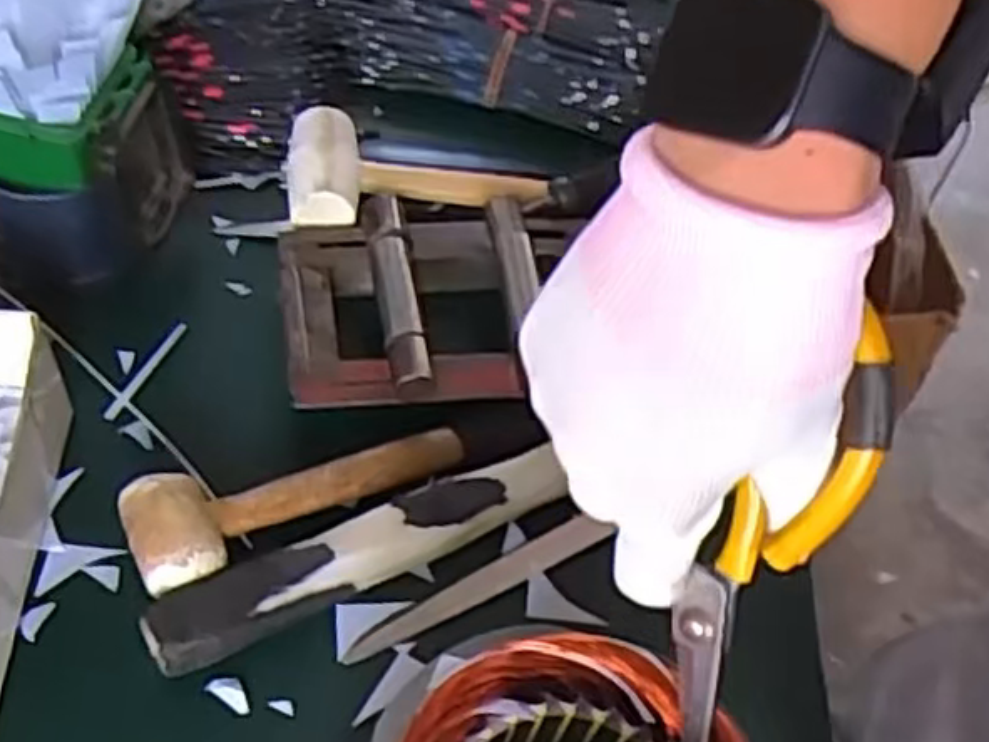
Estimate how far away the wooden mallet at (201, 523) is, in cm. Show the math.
Edge pixels: (133, 562), (452, 429)
Physical span ≈ 18.2 cm
Span in the image = √((452 − 133)² + (562 − 429)²) = 346 px
Focal length ≈ 1110 px
Depth = focal length × physical span ÷ span in the image = 1110 × 18.2 ÷ 346 = 58.4 cm
